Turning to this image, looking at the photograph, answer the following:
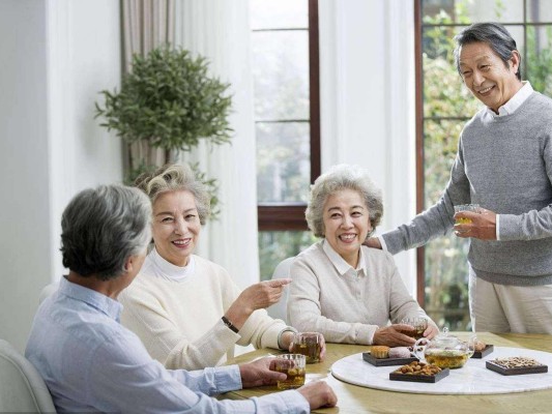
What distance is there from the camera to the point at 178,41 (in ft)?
15.7

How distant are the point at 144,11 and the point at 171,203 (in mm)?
2230

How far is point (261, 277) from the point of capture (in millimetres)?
5076

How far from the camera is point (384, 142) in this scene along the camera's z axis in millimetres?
4730

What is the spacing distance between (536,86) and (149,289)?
9.19 feet

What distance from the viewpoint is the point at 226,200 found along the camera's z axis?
481 centimetres

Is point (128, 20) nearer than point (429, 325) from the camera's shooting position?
No

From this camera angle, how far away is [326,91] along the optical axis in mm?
4766

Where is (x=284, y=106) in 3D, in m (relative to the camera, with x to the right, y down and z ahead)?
(0.05, -0.56, 5.01)

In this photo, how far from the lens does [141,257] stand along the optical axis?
1.95 meters

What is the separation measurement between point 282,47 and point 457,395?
3.15m

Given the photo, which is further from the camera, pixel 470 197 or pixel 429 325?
pixel 470 197

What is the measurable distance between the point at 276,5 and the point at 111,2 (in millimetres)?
887

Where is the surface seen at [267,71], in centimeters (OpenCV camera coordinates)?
(-5, -75, 502)

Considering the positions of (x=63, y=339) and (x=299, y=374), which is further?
(x=299, y=374)

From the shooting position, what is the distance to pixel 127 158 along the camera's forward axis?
4.83 metres

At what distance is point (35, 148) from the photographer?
13.4ft

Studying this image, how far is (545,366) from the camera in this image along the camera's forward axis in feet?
7.67

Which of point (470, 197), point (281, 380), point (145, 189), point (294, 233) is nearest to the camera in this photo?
point (281, 380)

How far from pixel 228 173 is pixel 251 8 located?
0.94 metres

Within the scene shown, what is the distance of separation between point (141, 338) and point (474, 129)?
1.47 meters

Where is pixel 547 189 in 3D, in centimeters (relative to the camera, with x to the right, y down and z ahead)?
(94, -6, 314)

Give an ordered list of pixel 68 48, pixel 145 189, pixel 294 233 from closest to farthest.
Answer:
pixel 145 189
pixel 68 48
pixel 294 233
